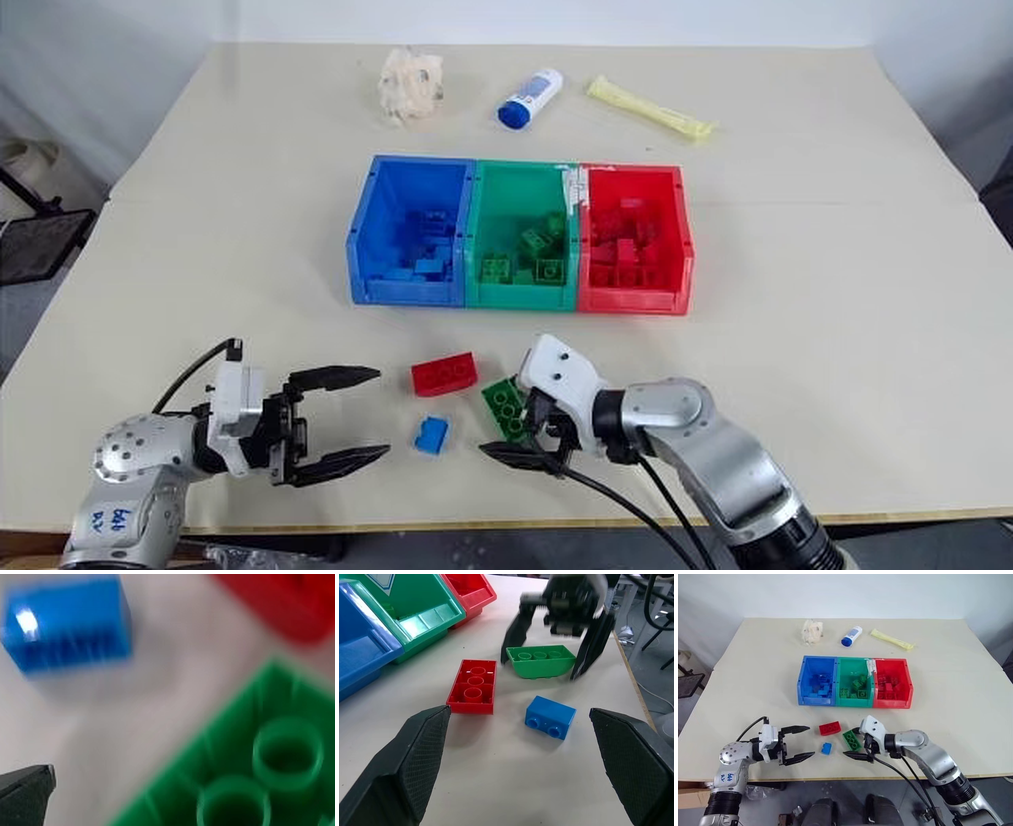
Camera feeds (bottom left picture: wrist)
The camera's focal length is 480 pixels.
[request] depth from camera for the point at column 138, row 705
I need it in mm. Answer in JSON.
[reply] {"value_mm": 133}
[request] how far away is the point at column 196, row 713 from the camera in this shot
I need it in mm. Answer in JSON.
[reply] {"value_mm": 127}
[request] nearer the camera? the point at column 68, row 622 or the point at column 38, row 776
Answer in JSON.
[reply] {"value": "point at column 38, row 776"}
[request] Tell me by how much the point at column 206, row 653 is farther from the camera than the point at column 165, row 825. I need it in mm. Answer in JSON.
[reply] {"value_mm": 40}
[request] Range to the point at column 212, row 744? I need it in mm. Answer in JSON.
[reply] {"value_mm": 101}
